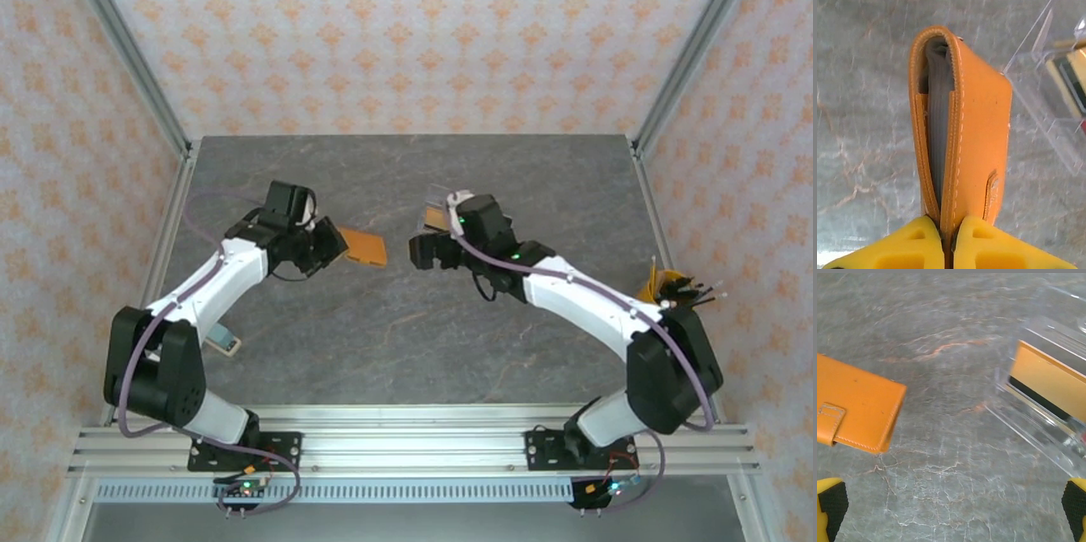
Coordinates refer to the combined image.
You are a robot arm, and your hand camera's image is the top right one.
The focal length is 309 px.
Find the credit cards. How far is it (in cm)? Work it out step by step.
Location: (934, 127)
Edges: (939, 40), (942, 190)
Span in the image = √((942 - 939)² + (190 - 40)²) = 150 px
Actual span ≈ 4.3 cm
Distance from the camera = focal length × actual span / span in the image = 309 × 4.3 / 150 = 8.9 cm
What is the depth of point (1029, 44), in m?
0.291
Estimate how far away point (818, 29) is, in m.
0.177
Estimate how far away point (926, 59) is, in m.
0.093
